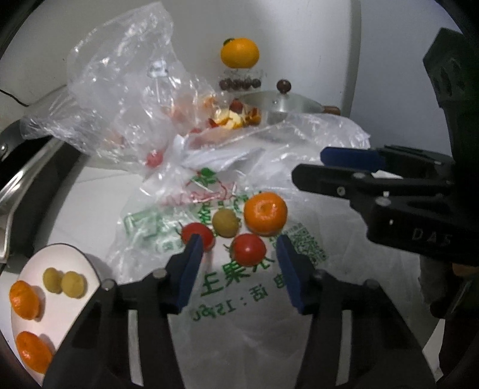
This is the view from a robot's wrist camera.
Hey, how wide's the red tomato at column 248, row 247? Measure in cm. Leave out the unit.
3.0
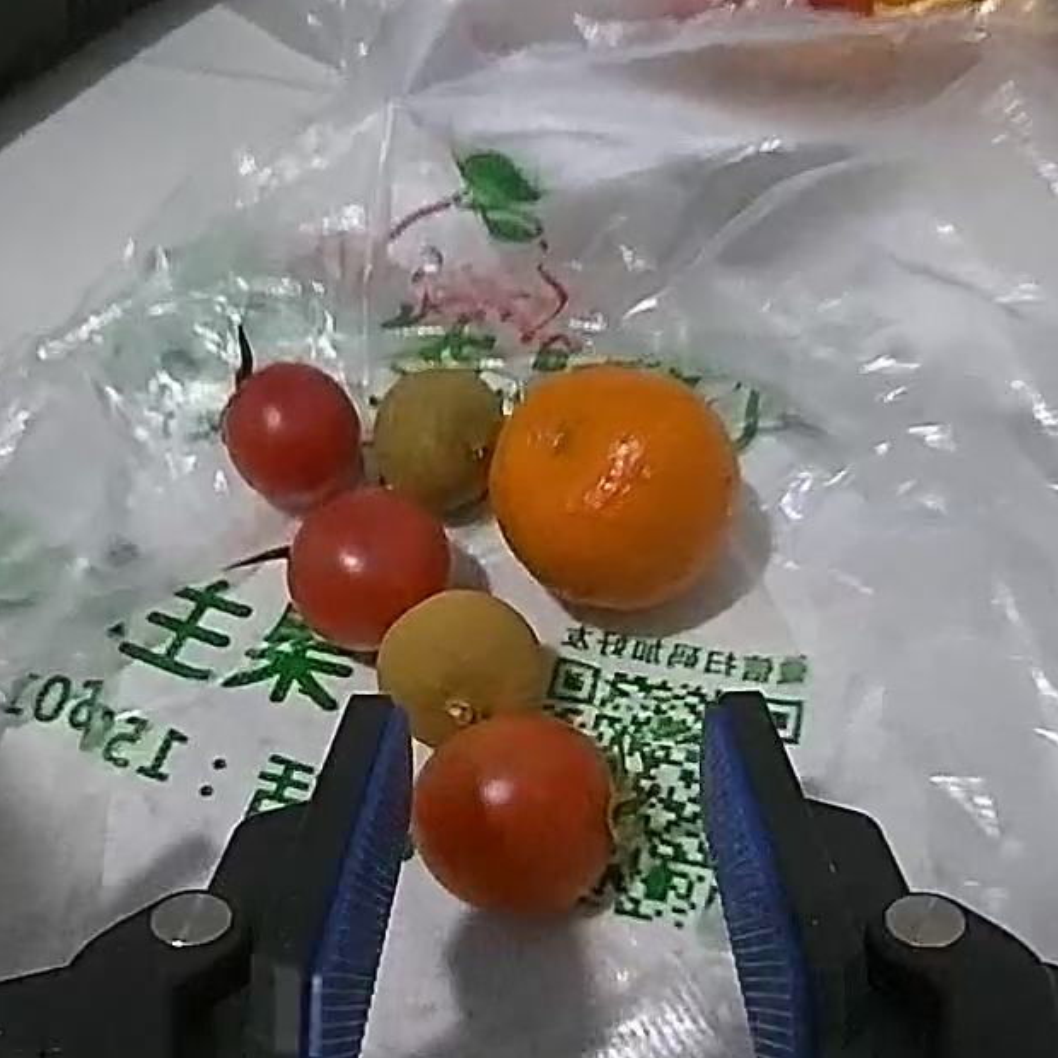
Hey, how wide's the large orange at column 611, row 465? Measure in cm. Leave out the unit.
3.9
